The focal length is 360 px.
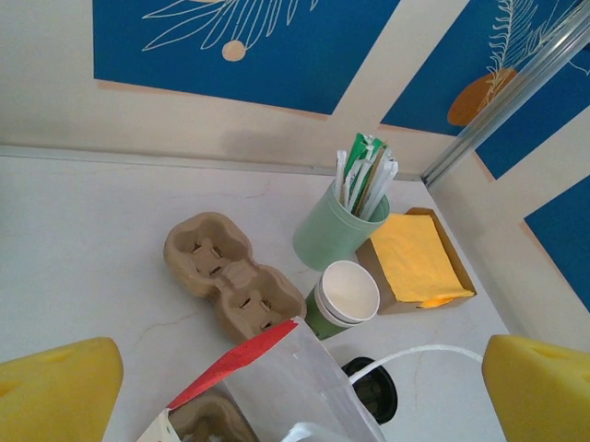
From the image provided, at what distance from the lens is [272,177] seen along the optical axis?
0.74 m

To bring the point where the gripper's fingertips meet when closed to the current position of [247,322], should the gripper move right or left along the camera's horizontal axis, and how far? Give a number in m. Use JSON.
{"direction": "left", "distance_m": 0.062}

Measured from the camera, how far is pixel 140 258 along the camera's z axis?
0.53 meters

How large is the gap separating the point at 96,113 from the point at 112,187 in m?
0.12

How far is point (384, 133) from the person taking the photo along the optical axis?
32.02 inches

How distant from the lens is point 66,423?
75mm

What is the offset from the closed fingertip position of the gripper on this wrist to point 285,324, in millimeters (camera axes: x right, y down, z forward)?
(-9, 45, 184)

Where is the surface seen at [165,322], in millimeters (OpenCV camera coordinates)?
(-177, 139, 491)

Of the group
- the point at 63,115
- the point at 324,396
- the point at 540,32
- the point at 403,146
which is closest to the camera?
the point at 324,396

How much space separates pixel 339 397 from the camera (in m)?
0.28

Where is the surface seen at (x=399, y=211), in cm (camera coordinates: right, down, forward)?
(24.4, -2.1, 84.9)

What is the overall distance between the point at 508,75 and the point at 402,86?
0.26 meters

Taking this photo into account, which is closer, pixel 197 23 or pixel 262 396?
pixel 262 396

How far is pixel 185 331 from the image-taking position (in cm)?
49.5

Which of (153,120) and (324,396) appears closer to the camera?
(324,396)

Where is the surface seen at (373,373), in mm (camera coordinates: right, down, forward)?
(115, 225, 531)

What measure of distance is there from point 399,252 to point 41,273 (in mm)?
580

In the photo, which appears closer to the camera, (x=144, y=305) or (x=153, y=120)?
(x=144, y=305)

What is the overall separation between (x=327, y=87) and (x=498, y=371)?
0.64m

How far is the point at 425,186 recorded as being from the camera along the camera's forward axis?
100.3cm

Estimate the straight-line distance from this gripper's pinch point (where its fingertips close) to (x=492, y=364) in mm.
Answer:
48

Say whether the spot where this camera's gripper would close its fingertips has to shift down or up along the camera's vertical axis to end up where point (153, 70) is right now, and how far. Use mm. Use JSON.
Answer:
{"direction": "up", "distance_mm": 260}

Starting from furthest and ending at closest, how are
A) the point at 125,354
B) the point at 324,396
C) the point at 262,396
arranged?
the point at 125,354
the point at 262,396
the point at 324,396

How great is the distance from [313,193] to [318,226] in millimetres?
185

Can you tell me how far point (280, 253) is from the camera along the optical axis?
0.64 m

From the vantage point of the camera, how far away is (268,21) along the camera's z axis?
0.53 metres

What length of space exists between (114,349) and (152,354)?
1.364ft
